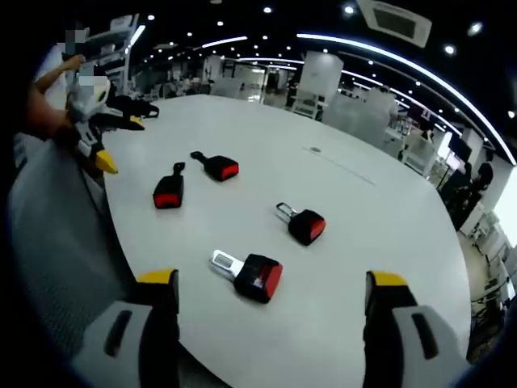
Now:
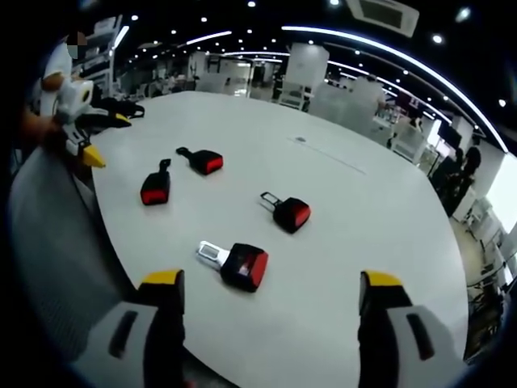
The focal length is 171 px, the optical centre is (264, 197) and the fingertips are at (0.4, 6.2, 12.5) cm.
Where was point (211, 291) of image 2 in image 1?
[222, 300]
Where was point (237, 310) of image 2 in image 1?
[247, 321]
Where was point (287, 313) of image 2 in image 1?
[298, 325]
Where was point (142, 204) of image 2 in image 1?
[154, 207]
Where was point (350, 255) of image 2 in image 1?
[361, 267]
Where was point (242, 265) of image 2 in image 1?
[256, 277]
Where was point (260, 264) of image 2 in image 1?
[274, 276]
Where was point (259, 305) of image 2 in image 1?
[271, 317]
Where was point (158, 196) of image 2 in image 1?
[171, 199]
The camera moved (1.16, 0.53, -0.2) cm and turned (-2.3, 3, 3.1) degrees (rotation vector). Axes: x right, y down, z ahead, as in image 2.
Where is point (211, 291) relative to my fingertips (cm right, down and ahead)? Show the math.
Match in image 1: (222, 300)
Lens distortion: too large to triangulate
Estimated depth ≈ 16.8 cm
Right of the camera ≈ -6.1 cm
Down from the camera ≈ 10.8 cm
Offset = (right, down, depth) − fingertips = (-6.1, 10.8, 16.8) − (0.4, 6.2, 12.5) = (-6.5, 4.6, 4.3) cm
Would closing now pinch that exact spot? no
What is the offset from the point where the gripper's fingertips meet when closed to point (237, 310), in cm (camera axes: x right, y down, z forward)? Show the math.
Match in image 1: (247, 321)
Lens distortion: too large to triangulate
Estimated depth ≈ 15.6 cm
Right of the camera ≈ -3.0 cm
Down from the camera ≈ 12.5 cm
Offset = (right, down, depth) − fingertips = (-3.0, 12.5, 15.6) − (0.4, 6.2, 12.5) = (-3.4, 6.3, 3.1) cm
Would closing now pinch that exact spot? no
